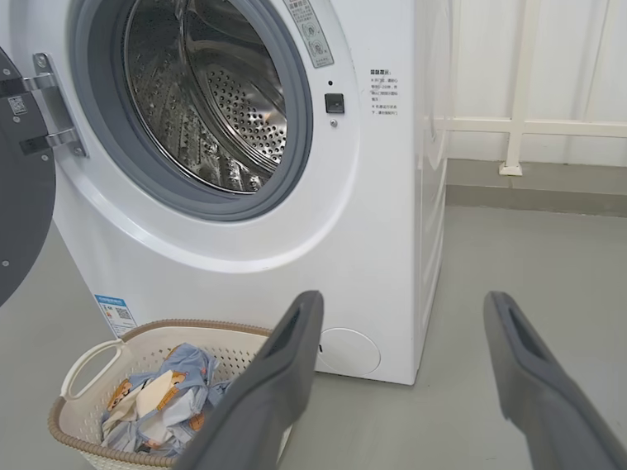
How much distance separates the camera from the surface at column 91, row 271?
Options: 75 cm | 45 cm | 27 cm
Answer:
75 cm
From where this photo was taken, how far away is the surface at column 429, row 178?
Options: 465 cm | 113 cm | 229 cm | 56 cm
Answer:
56 cm
Please tell me the depth of the surface at column 216, row 440 as seen from the camera.
Options: 13 cm | 3 cm | 6 cm | 1 cm
Answer:
6 cm
What's the z-distance of the surface at column 48, row 133 from the camera?
Options: 60 cm | 41 cm | 86 cm
Answer:
60 cm
